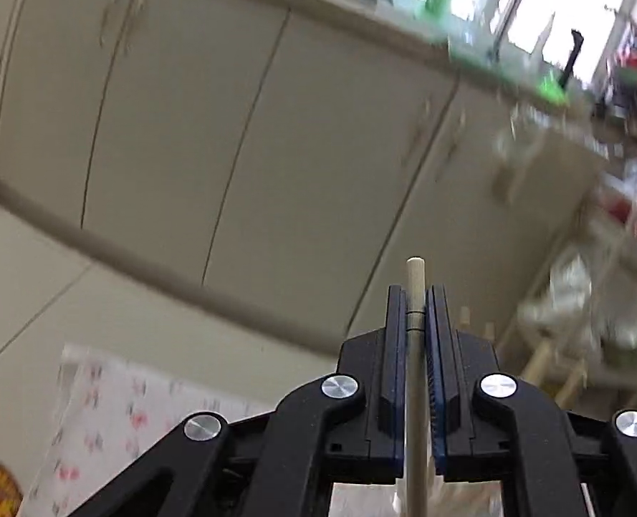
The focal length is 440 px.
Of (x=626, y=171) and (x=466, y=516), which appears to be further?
(x=626, y=171)

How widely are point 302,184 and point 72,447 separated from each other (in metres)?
0.761

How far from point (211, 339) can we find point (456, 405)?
1.022m

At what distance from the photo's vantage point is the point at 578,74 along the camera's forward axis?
1.324 meters

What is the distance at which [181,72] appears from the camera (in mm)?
867

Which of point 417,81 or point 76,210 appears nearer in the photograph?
point 417,81

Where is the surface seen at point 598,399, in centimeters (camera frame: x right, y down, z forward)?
(66.4, 38.1, 90.0)

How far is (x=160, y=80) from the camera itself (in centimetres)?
88.0

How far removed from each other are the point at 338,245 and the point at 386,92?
1.154 ft

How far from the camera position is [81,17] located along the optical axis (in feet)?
2.730

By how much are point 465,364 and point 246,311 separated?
104.8cm

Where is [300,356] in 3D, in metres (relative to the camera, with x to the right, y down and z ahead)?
(-0.051, 0.249, 1.113)

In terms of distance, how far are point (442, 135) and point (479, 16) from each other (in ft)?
2.552

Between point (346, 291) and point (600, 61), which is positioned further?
point (600, 61)

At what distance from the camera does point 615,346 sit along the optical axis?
0.749 meters

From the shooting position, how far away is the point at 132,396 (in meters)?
0.317

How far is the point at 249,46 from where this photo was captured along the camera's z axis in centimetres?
82.9

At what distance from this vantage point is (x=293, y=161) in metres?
0.922

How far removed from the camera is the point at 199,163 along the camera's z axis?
3.120ft

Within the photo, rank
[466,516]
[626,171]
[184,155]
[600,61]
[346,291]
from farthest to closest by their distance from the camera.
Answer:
[600,61] → [346,291] → [184,155] → [626,171] → [466,516]

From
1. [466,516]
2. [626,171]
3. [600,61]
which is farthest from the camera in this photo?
[600,61]

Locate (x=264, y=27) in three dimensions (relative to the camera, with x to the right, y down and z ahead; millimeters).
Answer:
(-128, -459, 809)

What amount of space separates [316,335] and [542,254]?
0.582 metres
